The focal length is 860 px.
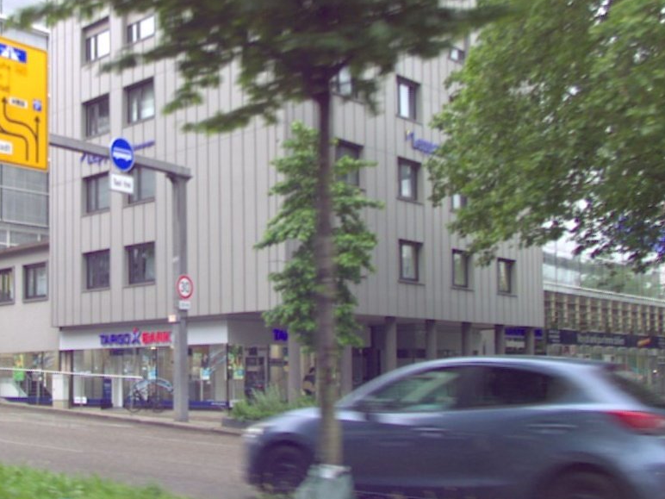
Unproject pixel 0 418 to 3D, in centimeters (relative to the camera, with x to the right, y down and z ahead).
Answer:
(-830, 408, 2037)

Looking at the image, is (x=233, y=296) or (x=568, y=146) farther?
(x=233, y=296)

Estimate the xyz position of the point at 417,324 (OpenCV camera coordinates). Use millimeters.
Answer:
(3382, 3045, 37341)

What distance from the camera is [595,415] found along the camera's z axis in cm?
689

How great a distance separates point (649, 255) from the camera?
37398mm

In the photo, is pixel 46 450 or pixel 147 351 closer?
pixel 46 450

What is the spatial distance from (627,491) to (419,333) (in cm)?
3366

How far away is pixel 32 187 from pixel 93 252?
13391 mm

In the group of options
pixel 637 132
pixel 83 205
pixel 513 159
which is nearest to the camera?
pixel 637 132

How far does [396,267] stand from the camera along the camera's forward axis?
3358 cm

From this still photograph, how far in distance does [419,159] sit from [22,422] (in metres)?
20.6

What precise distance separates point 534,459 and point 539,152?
1818 cm

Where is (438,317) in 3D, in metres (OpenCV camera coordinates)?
(4.04, 2.66, 35.73)

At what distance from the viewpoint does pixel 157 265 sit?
3155cm

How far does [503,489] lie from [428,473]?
61 cm

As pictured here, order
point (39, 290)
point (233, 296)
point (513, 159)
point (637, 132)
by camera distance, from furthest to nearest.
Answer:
point (39, 290), point (233, 296), point (513, 159), point (637, 132)

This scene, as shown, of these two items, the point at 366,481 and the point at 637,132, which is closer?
the point at 366,481

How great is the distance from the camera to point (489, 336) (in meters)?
45.8

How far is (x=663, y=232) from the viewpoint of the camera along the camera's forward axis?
36702mm

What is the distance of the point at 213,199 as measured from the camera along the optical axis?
99.6 ft

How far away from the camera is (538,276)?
43210 mm

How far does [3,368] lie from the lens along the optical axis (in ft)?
132

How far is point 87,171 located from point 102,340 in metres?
6.79
